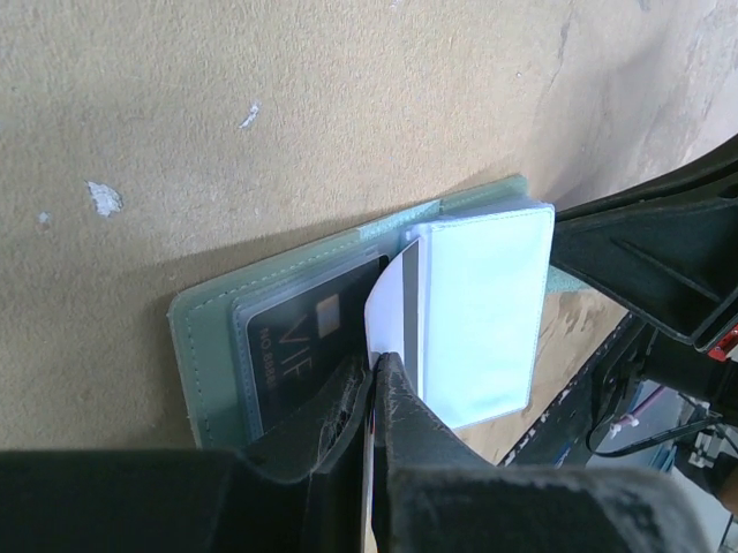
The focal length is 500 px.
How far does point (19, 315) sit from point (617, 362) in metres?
0.396

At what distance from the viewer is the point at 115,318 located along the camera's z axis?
0.360 feet

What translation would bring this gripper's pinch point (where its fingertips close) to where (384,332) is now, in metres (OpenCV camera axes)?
(0.003, -0.009, 0.009)

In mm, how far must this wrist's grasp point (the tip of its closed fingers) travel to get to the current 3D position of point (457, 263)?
49

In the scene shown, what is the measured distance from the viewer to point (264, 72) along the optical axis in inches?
4.57

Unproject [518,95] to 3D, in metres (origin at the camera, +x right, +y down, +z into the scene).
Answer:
(0.059, -0.071, 0.191)

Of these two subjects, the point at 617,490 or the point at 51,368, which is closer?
the point at 617,490

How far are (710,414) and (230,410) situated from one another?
399 millimetres

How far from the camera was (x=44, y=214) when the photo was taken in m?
0.095

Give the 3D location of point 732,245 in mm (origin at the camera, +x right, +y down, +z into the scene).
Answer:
(144, -12, 185)

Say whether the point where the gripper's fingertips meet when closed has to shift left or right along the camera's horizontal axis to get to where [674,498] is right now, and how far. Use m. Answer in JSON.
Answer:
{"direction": "right", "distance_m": 0.018}

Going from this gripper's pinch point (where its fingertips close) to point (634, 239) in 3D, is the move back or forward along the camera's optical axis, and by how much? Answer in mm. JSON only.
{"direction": "forward", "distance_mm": 52}

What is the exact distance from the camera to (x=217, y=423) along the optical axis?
0.130 metres

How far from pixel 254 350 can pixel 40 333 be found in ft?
0.152

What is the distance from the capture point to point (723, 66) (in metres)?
0.386

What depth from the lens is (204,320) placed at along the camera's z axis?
0.120 metres

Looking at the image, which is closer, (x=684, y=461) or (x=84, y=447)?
(x=84, y=447)

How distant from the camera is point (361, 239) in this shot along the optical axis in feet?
0.495

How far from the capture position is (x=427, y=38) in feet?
0.486

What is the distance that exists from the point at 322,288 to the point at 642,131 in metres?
0.262

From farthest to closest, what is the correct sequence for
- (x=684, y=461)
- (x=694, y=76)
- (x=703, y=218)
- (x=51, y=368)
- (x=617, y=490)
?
(x=684, y=461) > (x=694, y=76) > (x=703, y=218) > (x=51, y=368) > (x=617, y=490)

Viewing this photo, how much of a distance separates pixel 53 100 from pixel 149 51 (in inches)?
0.78

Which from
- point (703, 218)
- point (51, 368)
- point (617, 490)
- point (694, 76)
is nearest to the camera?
point (617, 490)

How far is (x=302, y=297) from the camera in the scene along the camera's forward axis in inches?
5.44

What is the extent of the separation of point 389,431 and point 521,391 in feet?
0.455

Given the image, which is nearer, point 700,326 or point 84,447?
point 84,447

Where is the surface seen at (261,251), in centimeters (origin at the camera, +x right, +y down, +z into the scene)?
(-2.8, -0.6, 13.1)
